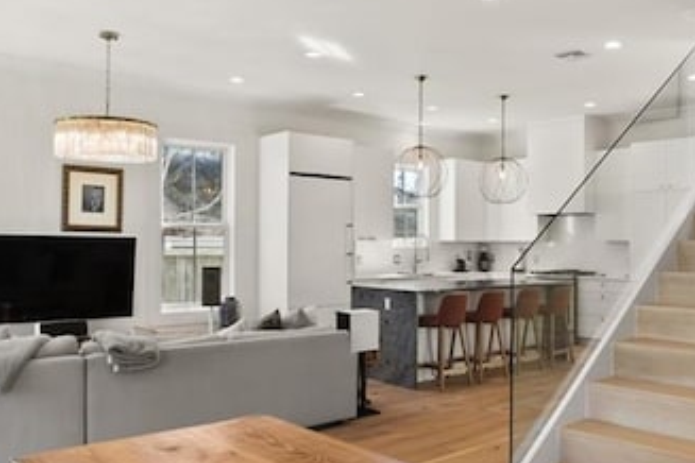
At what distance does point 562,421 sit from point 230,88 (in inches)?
194

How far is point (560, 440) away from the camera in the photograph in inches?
131

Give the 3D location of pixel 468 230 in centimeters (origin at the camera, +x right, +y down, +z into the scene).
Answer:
(170, -1, 958)

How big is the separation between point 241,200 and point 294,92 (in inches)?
51.8

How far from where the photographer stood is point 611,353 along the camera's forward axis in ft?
11.9

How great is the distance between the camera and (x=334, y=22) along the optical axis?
16.4 feet

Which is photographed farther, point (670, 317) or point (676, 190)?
point (676, 190)

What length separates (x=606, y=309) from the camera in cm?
378

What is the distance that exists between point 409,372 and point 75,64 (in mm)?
4077

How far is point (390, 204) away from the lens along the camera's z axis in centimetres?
847

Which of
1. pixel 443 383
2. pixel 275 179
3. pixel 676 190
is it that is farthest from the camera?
pixel 275 179

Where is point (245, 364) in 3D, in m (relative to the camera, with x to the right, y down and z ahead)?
(-0.65, 0.87, 4.56)

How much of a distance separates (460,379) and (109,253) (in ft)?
11.6

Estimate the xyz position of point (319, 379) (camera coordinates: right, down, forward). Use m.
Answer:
(-0.19, 1.05, 4.95)

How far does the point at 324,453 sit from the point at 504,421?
3568mm

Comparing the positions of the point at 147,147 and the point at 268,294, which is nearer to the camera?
the point at 147,147

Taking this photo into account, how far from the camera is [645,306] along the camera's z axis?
383 cm

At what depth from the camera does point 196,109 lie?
24.2 feet

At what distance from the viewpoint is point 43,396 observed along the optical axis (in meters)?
3.84

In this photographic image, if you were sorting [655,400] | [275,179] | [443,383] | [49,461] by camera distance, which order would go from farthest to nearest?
1. [275,179]
2. [443,383]
3. [655,400]
4. [49,461]

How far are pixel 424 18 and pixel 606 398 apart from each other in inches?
113

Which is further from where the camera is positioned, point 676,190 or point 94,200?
point 94,200

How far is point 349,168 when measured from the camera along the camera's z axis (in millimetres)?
7873
